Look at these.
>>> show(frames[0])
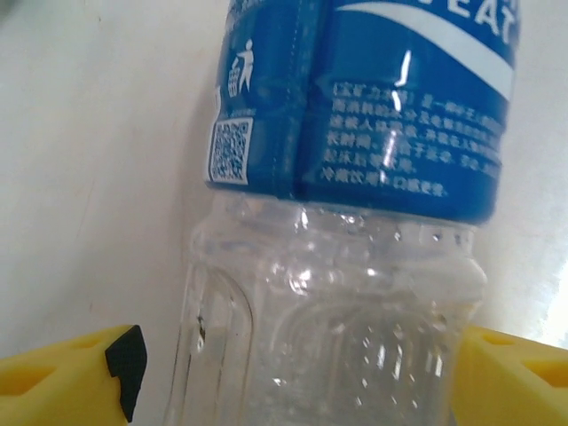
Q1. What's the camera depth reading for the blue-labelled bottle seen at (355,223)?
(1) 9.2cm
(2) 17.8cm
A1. (1) 9.2cm

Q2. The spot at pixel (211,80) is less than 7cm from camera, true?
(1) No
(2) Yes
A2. (1) No

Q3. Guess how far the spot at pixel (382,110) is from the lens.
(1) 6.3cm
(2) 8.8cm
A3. (1) 6.3cm

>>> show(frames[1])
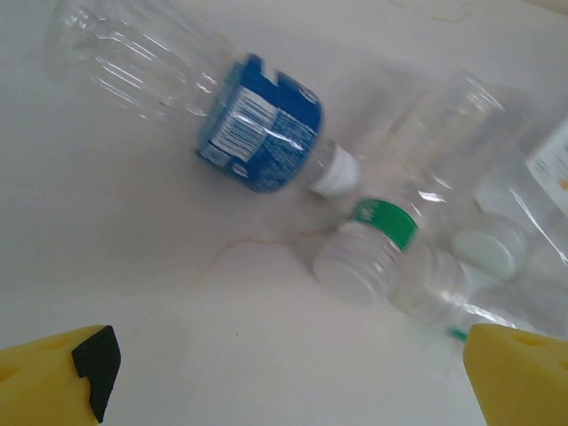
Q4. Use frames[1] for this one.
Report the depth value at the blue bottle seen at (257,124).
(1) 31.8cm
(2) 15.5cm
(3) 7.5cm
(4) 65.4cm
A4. (2) 15.5cm

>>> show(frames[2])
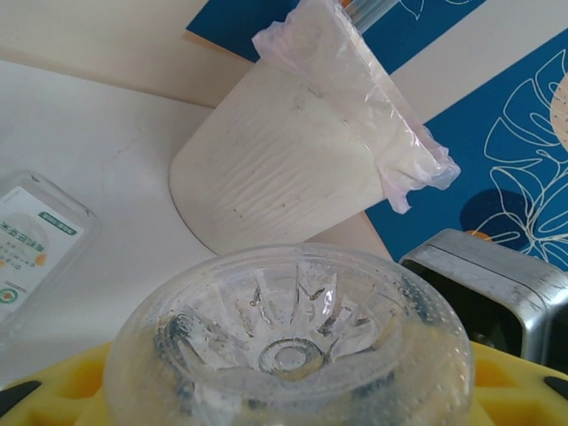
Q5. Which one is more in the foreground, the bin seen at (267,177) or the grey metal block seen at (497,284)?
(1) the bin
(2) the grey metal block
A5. (2) the grey metal block

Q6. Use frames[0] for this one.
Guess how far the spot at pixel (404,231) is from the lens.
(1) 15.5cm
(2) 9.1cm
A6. (2) 9.1cm

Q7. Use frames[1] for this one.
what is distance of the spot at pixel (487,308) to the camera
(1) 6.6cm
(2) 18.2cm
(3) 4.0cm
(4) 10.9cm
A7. (2) 18.2cm

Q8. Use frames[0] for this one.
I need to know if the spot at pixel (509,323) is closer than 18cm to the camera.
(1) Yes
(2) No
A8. (1) Yes

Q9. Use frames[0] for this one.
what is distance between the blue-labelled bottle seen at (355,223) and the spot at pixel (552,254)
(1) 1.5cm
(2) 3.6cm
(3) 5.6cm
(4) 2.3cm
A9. (3) 5.6cm

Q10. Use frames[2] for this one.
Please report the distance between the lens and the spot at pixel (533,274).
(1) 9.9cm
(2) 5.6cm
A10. (1) 9.9cm

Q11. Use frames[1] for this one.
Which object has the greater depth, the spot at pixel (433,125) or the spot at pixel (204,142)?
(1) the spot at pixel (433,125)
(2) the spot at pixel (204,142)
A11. (1) the spot at pixel (433,125)

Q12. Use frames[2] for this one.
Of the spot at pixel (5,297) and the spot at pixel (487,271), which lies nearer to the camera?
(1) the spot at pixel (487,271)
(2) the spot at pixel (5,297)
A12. (1) the spot at pixel (487,271)

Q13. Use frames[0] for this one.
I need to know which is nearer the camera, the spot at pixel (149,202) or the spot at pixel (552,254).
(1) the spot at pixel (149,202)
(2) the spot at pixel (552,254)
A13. (2) the spot at pixel (552,254)

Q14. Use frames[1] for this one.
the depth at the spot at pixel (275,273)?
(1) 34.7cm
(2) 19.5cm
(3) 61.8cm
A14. (2) 19.5cm

